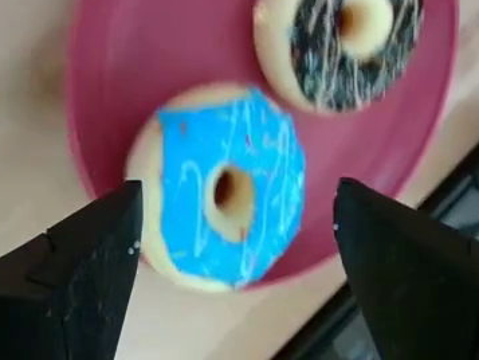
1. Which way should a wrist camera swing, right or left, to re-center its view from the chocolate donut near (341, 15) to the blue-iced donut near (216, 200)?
Left
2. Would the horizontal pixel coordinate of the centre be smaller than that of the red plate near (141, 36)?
No
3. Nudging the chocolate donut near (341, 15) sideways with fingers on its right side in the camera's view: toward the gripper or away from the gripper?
Toward the gripper
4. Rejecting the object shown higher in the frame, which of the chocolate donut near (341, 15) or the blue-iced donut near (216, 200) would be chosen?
The blue-iced donut
